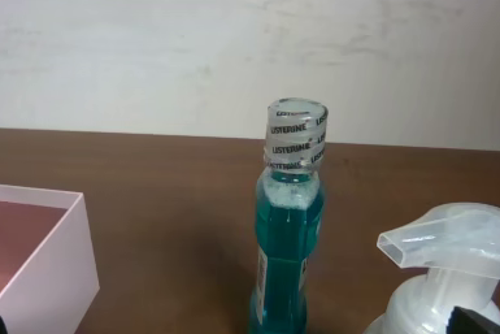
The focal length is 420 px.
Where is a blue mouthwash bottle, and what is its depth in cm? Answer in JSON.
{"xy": [288, 186], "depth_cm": 21.6}
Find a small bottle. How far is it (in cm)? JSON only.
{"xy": [468, 239], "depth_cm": 13.9}
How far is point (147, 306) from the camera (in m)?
0.335
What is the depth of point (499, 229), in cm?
14.1
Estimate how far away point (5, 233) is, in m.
0.333
